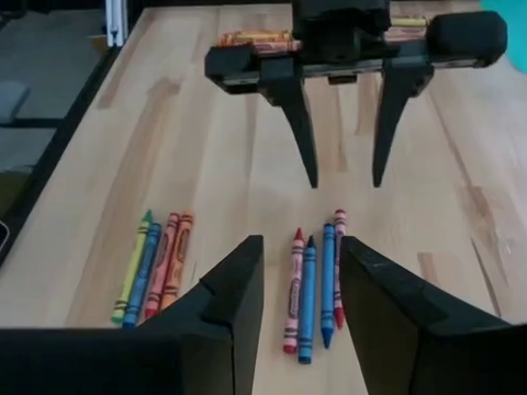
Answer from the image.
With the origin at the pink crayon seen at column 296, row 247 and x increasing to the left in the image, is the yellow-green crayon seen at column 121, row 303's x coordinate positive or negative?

positive

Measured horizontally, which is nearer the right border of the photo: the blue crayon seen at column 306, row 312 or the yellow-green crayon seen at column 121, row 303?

the blue crayon

